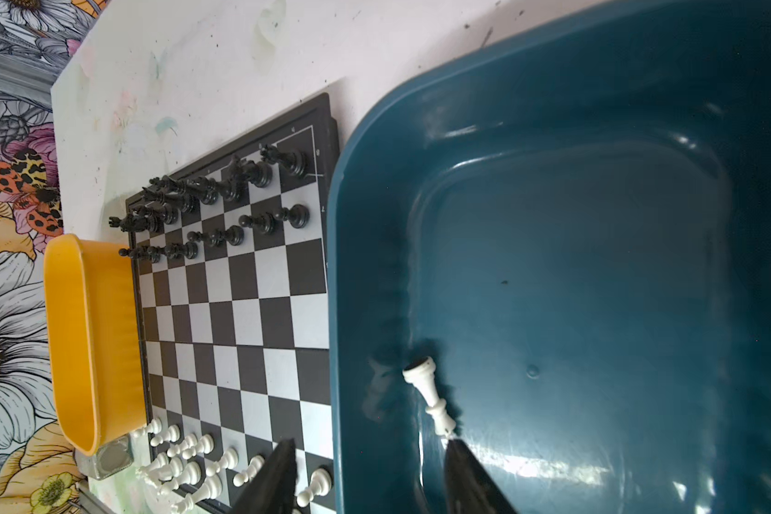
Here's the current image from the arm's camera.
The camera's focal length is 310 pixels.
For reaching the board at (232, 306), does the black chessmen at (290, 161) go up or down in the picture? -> down
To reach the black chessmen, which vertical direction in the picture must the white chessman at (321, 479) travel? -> up
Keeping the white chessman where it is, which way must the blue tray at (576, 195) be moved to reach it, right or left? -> left
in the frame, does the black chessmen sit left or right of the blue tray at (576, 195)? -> left
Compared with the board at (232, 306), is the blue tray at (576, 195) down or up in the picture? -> up
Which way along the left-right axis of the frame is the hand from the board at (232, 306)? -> right
